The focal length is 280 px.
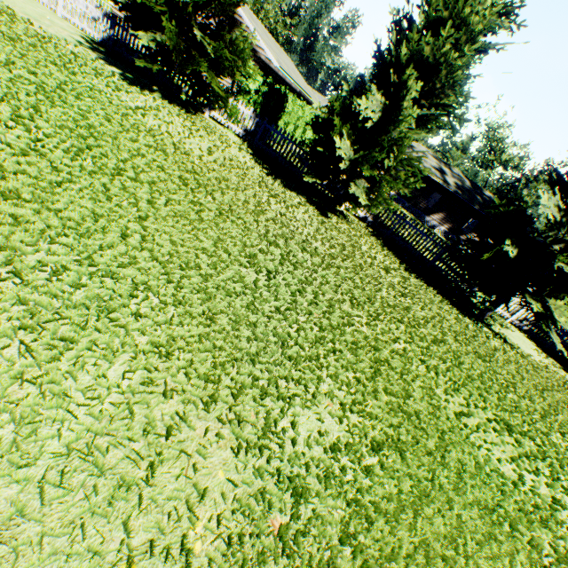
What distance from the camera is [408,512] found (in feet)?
9.27

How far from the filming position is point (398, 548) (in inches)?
97.7

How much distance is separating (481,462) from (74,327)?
5378 mm

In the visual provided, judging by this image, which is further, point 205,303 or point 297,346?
point 297,346

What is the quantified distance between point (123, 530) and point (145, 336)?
151 cm

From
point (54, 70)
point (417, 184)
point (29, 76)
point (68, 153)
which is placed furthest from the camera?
point (417, 184)

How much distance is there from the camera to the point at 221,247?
4.74 m

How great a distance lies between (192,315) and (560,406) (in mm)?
10702

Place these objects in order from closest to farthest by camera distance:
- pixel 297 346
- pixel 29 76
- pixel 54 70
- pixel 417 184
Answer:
pixel 297 346 < pixel 29 76 < pixel 54 70 < pixel 417 184

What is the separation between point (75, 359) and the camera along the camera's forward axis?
2.31 meters

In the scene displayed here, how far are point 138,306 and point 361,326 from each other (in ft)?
12.7

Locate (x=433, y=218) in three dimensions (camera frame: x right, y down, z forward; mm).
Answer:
(16965, -7400, 32219)

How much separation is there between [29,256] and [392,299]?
7.03 metres

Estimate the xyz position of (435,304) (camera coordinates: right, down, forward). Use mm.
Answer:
(4791, 660, 8992)

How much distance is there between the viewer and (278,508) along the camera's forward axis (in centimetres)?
225

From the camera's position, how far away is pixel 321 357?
4.05 m

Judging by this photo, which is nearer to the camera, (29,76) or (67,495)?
(67,495)

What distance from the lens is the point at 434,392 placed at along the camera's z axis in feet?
15.9

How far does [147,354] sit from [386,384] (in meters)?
3.40

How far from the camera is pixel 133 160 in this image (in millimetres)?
5465

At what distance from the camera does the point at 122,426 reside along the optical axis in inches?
84.0

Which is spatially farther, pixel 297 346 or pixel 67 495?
pixel 297 346

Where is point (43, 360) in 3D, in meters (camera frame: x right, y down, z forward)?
(-1.84, 0.59, 2.17)
